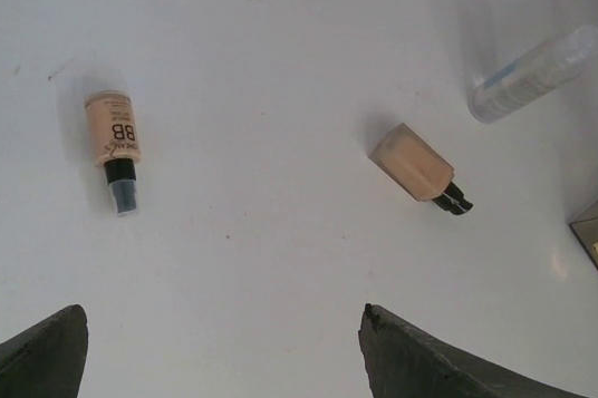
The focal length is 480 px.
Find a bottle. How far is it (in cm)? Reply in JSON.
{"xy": [551, 64], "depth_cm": 39.5}
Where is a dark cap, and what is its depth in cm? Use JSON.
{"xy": [450, 201], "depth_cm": 43.6}
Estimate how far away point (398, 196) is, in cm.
45.0
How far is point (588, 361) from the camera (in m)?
0.470
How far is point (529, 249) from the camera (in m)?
0.474
